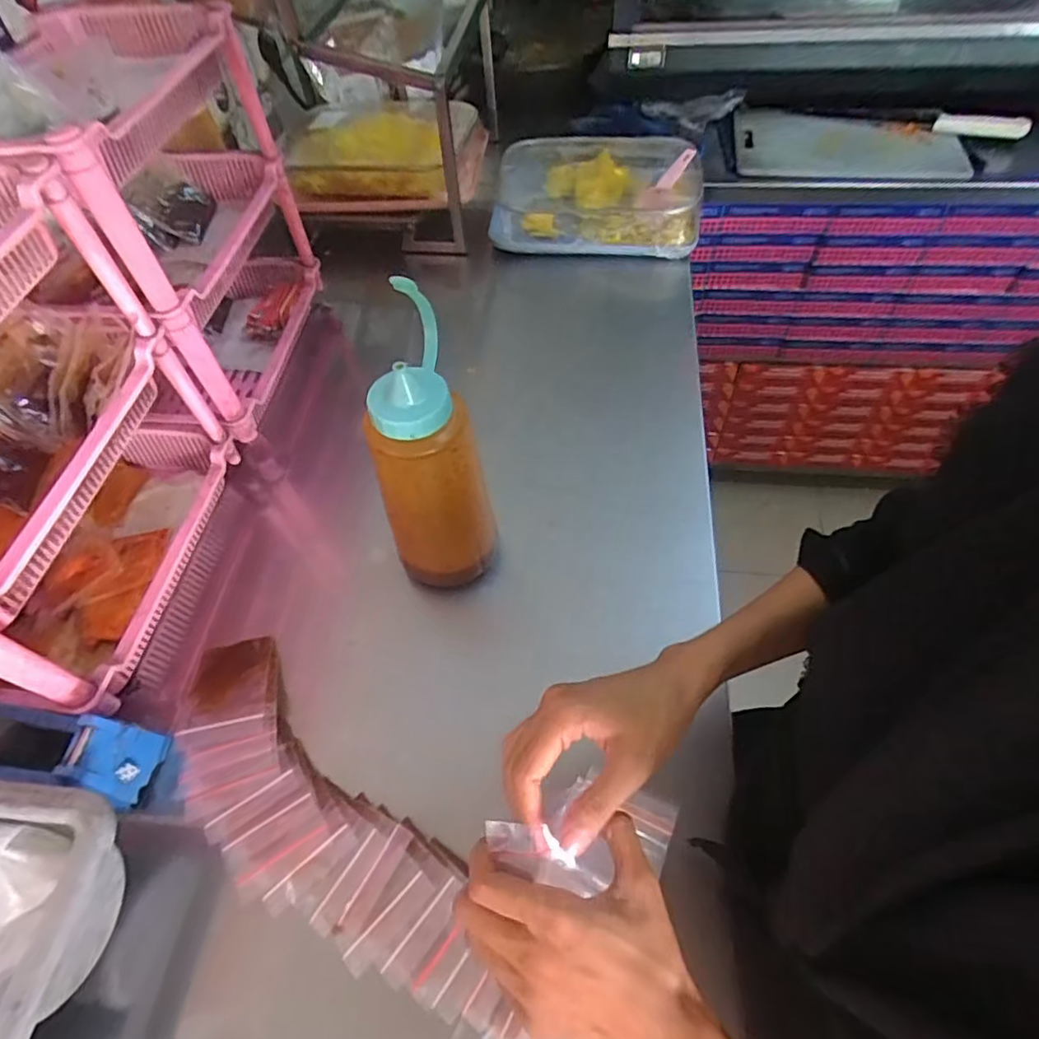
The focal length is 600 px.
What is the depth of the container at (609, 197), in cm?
88.2
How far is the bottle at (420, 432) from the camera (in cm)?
48.5
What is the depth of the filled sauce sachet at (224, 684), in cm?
51.2
